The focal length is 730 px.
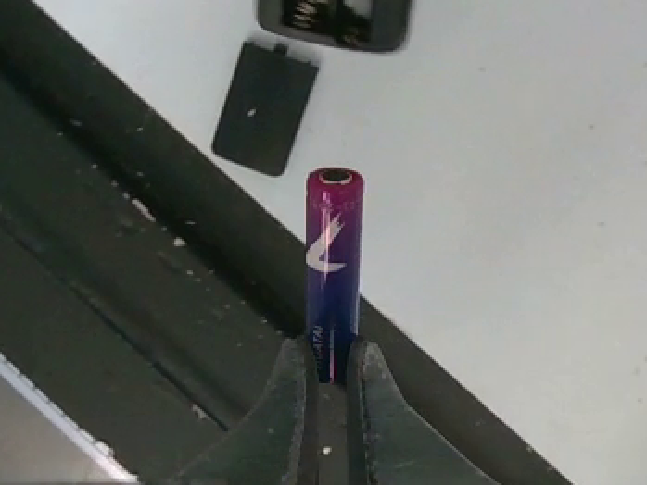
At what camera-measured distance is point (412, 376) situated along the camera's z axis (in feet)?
1.178

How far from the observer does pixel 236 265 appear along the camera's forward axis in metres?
0.373

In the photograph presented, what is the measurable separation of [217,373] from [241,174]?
10.3 cm

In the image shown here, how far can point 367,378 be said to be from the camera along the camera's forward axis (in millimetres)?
115

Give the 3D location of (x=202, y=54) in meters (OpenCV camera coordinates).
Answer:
(-0.058, -0.091, 0.358)

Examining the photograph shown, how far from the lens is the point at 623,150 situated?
1.056ft

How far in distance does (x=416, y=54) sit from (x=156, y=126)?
0.447 feet

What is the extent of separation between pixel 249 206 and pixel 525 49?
151 millimetres

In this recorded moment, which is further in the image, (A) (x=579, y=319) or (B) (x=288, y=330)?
(B) (x=288, y=330)

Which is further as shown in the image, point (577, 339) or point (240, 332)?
point (240, 332)

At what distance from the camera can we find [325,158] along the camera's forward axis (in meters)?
0.352

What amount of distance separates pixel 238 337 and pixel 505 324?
0.134 metres

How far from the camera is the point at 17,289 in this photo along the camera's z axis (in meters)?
0.394

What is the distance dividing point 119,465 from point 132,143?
0.175 m

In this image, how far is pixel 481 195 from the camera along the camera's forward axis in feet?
1.111

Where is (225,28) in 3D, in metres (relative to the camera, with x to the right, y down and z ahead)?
(-0.047, -0.103, 0.353)

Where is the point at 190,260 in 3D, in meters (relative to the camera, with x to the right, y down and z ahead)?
(-0.068, 0.009, 0.372)

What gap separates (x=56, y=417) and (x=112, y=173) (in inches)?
5.51

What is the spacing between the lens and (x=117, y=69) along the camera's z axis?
36.8 centimetres

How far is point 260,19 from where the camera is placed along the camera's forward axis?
178 millimetres
